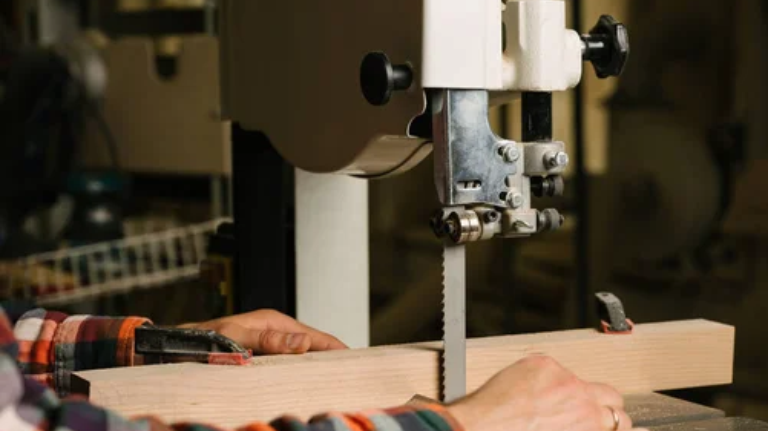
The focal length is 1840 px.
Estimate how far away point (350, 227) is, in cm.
177.5
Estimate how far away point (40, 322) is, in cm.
161.4
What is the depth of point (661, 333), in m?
1.608
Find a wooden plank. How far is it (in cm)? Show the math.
Pixel: (413, 371)
Endpoints: (91, 394), (730, 348)
Span in pixels = √((730 − 91)² + (394 − 348)²) = 641 px
True span ≈ 52.2 cm
Depth = focal length × true span / span in pixels = 1840 × 52.2 / 641 = 149.8 cm
